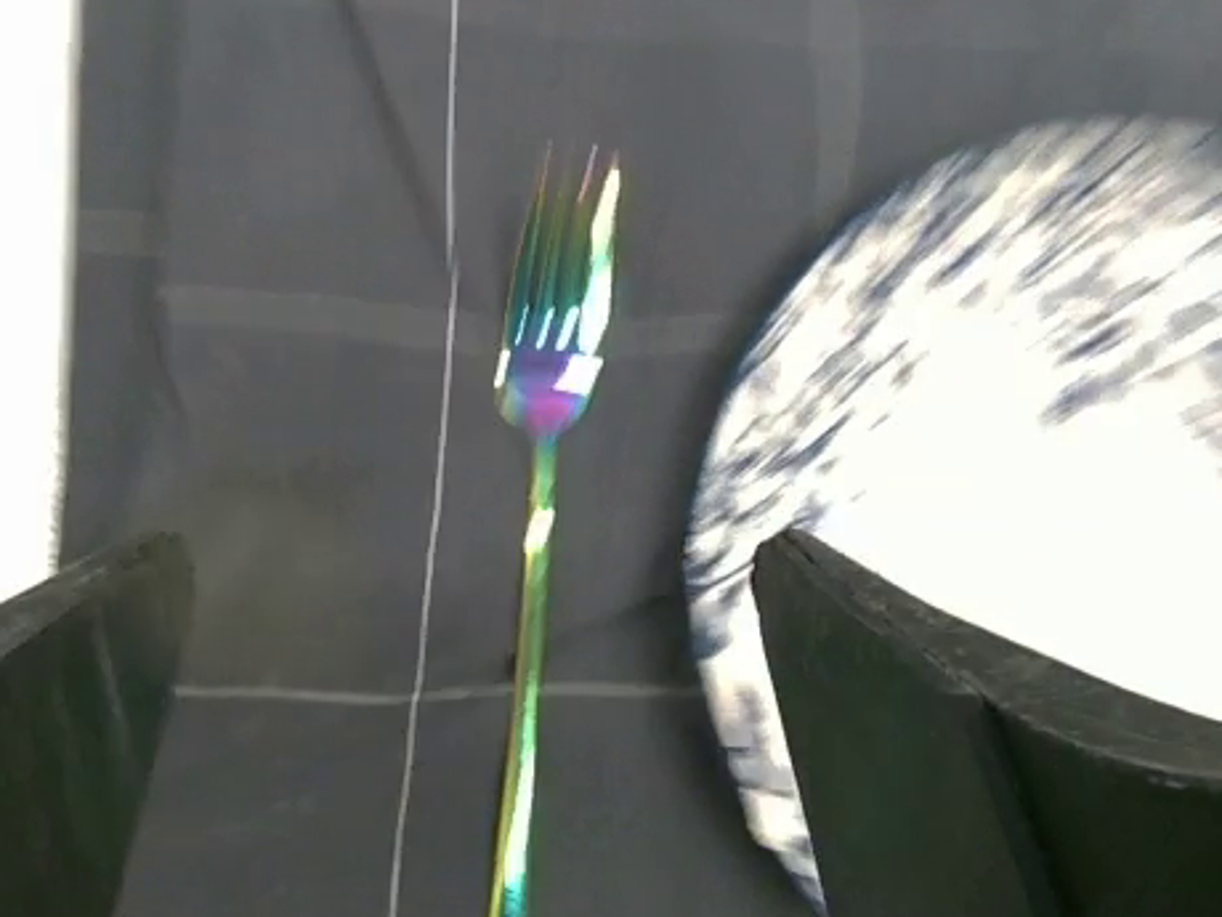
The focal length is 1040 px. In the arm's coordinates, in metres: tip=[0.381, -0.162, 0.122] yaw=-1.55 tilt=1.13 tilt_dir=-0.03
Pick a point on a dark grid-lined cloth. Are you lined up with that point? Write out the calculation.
Dark grid-lined cloth: at (779, 25)
Going straight down, the gripper lands at: (439, 607)
Gap right in the picture ≈ 0.088 m
Gap up in the picture ≈ 0.153 m
Picture right, in the arm's axes = (cos(yaw), sin(yaw)) = (cos(-1.55), sin(-1.55)) = (0.021, -1.000)
Picture up, in the arm's axes = (-sin(yaw), cos(yaw)) = (1.000, 0.021)
Move = gap right × picture right + gap up × picture up = 0.088 × (0.021, -1.000) + 0.153 × (1.000, 0.021) = (0.155, -0.085) m
Goal = tip + move = (0.381, -0.162) + (0.155, -0.085) = (0.536, -0.247) m
Length of the move = √(0.155² + (-0.085)²) = 0.177 m
Lined up (within 0.02 m)? 0.177 ≥ 0.02, so no
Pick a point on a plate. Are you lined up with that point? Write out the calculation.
Plate: at (1050, 392)
Going straight down, the gripper lands at: (439, 607)
Gap right in the picture ≈ 0.158 m
Gap up in the picture ≈ 0.056 m
Picture right, in the arm's axes = (cos(yaw), sin(yaw)) = (cos(-1.55), sin(-1.55)) = (0.021, -1.000)
Picture up, in the arm's axes = (-sin(yaw), cos(yaw)) = (1.000, 0.021)
Move = gap right × picture right + gap up × picture up = 0.158 × (0.021, -1.000) + 0.056 × (1.000, 0.021) = (0.059, -0.157) m
Goal = tip + move = (0.381, -0.162) + (0.059, -0.157) = (0.440, -0.319) m
Length of the move = √(0.059² + (-0.157)²) = 0.168 m
Lined up (within 0.02 m)? 0.168 ≥ 0.02, so no
